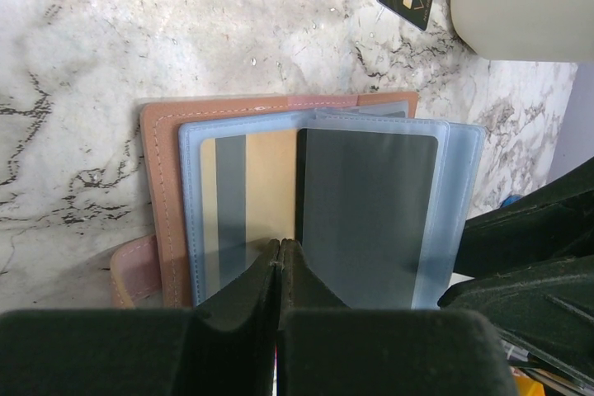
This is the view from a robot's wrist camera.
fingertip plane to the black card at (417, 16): 12 cm.
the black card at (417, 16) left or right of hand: Right.
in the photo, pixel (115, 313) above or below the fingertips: Below.
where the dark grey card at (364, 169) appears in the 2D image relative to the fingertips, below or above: Above.
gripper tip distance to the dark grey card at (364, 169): 5 cm.
